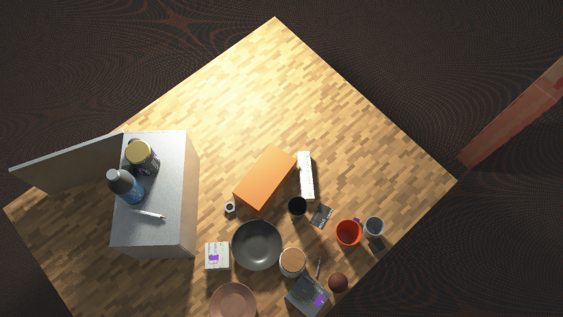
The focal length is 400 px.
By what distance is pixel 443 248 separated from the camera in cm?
227.7

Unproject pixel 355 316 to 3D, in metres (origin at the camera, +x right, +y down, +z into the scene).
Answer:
(0.393, 0.842, 2.139)

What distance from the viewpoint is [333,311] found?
2.147 metres

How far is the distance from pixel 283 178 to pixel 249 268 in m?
0.326

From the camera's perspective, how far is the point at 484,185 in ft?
7.938

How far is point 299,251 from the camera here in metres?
1.264

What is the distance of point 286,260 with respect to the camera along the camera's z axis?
4.116 feet

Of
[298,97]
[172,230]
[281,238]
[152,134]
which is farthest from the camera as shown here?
[298,97]

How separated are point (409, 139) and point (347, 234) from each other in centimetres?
45.9

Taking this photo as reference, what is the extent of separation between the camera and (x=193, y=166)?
138.6 cm

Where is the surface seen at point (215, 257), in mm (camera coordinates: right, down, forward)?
(-218, 328, 1333)

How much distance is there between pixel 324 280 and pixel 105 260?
75.2 cm

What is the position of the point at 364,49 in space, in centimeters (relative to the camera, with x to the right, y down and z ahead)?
(57.3, -75.6, 278.5)

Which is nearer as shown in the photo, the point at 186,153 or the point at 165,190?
the point at 165,190

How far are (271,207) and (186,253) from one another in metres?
0.338

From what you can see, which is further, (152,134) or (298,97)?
(298,97)

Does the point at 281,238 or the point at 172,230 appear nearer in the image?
the point at 172,230

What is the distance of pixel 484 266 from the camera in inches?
88.23

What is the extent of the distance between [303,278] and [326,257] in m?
0.146

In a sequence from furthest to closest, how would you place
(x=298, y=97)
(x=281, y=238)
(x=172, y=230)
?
1. (x=298, y=97)
2. (x=281, y=238)
3. (x=172, y=230)

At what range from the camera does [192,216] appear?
1355 mm

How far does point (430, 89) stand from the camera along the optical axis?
2.668 meters

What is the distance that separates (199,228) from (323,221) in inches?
17.35
